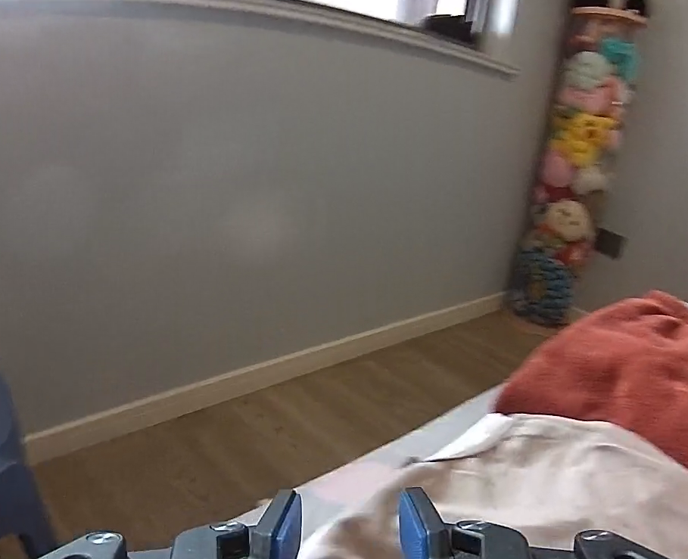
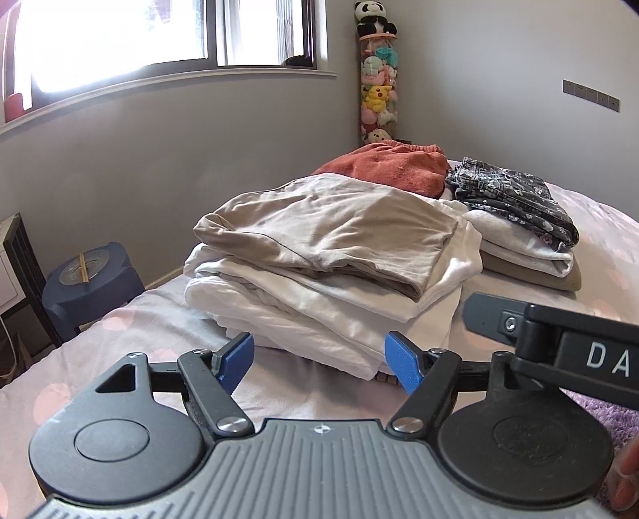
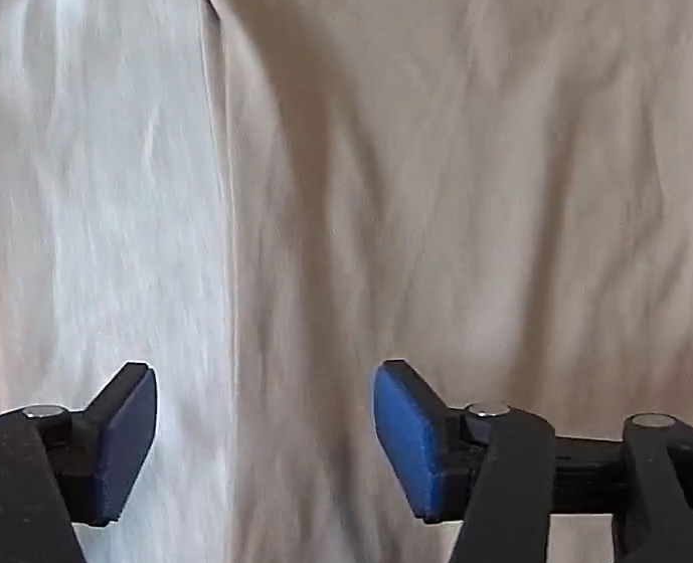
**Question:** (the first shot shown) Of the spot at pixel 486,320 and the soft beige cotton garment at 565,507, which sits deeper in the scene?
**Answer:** The spot at pixel 486,320

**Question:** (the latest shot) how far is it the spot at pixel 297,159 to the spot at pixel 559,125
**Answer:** 0.10 meters

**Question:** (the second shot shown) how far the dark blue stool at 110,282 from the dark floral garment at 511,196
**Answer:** 0.72 meters

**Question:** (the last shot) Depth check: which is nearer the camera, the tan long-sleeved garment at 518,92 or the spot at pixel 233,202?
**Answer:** The spot at pixel 233,202

